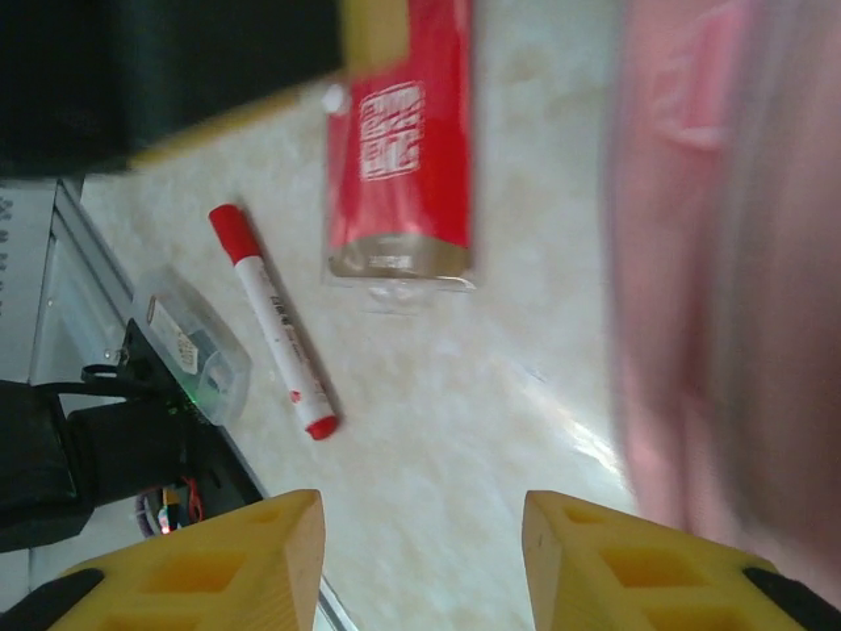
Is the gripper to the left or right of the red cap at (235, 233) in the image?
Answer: Right
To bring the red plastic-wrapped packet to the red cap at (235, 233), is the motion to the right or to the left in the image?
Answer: Left
